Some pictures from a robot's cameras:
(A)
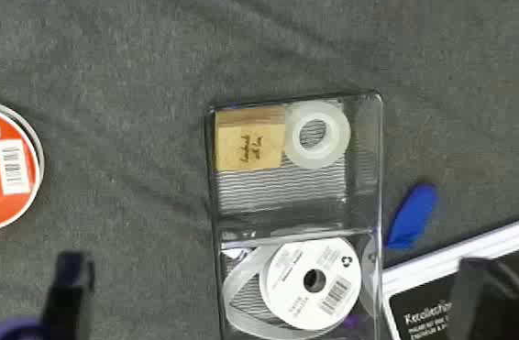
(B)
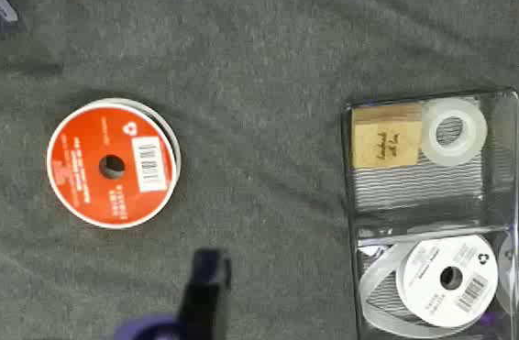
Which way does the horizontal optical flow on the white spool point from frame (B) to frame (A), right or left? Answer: Left
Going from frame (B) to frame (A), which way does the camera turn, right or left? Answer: Right
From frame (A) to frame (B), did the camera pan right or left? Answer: Left
